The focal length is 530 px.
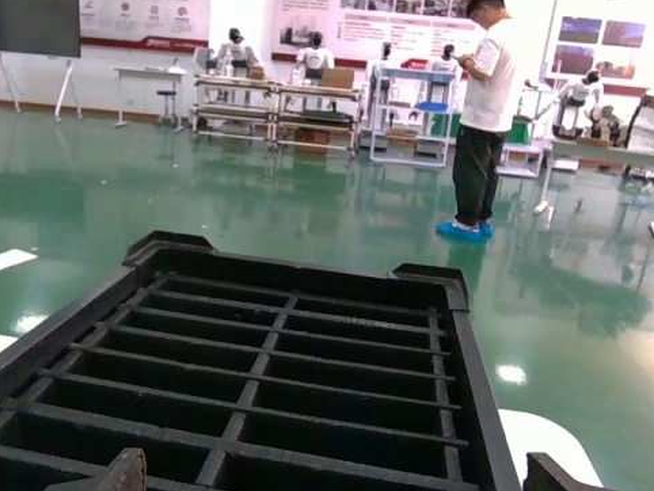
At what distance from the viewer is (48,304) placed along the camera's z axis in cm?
225.1

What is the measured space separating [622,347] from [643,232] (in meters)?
2.349

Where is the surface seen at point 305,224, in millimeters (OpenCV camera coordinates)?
(-148, -146, 3677)

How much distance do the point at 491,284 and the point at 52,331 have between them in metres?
2.906

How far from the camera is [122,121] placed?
663.8 centimetres

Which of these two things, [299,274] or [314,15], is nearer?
[299,274]

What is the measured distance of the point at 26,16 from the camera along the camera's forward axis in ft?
19.724

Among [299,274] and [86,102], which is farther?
[86,102]

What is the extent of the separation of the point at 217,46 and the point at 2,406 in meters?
6.466

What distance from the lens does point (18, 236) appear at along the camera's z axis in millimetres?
2944

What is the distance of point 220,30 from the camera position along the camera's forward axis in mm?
6216

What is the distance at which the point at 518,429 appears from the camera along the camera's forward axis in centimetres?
55.8

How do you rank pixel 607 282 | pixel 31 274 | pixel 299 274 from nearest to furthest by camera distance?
pixel 299 274 < pixel 31 274 < pixel 607 282

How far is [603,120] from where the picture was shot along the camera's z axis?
4.604 m

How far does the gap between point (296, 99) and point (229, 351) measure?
19.120 ft

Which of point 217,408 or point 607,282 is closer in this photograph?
point 217,408

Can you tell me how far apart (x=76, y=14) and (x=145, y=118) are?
4.591ft

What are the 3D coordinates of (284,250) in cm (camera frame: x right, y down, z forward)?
(-25.8, 2.8, 318.4)

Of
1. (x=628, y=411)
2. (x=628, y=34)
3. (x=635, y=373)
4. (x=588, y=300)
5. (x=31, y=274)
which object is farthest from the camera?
(x=628, y=34)

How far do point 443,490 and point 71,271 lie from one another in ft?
8.689

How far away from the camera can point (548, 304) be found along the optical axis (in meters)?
2.883

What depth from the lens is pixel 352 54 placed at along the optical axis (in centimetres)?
623.8

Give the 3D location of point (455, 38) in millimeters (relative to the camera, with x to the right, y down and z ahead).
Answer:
(1447, -2344, 6032)
